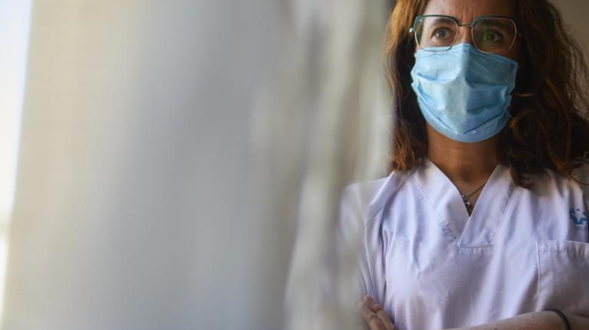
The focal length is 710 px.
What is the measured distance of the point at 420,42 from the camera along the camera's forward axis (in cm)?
113

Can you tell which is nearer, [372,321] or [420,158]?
[372,321]

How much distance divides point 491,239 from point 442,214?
0.23 ft

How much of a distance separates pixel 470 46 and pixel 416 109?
0.14m

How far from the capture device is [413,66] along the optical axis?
1154mm

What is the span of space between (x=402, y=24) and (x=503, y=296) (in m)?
0.48

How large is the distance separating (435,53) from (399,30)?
0.13 meters

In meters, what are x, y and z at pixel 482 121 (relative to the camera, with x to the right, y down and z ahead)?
(0.28, -0.07, 1.07)

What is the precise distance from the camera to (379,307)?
913 millimetres

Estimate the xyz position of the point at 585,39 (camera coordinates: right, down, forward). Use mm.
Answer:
(892, -386, 2243)

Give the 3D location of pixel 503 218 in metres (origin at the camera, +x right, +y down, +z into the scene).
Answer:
(0.28, 0.07, 0.99)

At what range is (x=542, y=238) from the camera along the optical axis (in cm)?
95

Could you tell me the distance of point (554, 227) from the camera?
960 millimetres

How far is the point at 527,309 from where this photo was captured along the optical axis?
2.99ft

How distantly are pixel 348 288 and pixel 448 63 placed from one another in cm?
90

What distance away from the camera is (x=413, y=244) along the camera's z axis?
3.16 ft

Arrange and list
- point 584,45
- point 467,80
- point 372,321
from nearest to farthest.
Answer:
point 372,321 → point 467,80 → point 584,45

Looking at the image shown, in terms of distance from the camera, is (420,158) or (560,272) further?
(420,158)

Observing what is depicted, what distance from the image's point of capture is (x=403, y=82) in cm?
118

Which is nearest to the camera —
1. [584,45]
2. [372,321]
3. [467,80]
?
[372,321]

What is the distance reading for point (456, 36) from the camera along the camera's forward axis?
1.09m

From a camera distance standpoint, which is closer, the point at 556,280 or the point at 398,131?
the point at 556,280

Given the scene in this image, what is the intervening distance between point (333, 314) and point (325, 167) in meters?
0.04
